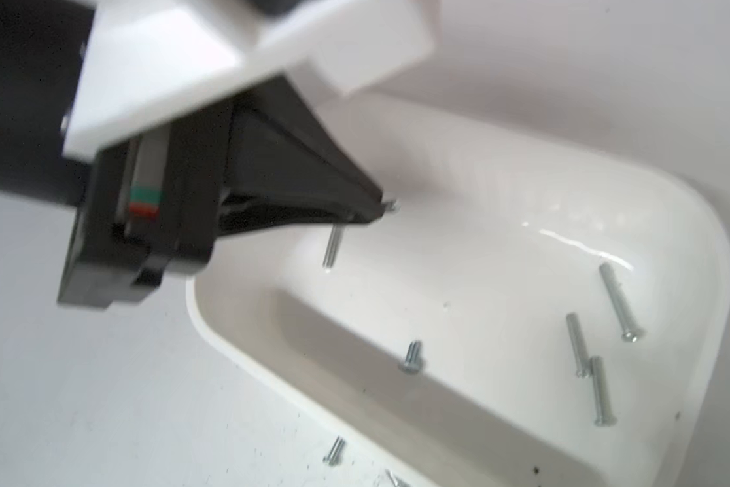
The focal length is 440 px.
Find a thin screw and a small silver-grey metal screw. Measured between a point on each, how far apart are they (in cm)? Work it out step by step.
Thin screw: at (628, 325), depth ≈ 24.1 cm
Small silver-grey metal screw: at (607, 421), depth ≈ 22.4 cm
Gap across the image ≈ 4.7 cm
Depth gap = 24.1 − 22.4 = 1.7 cm
Total distance = √(gap across the image² + depth gap²) = √(4.7² + 1.7²) = 5.0 cm
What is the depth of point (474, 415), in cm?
23.9
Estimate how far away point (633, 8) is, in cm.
35.2
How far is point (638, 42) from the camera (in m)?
0.335
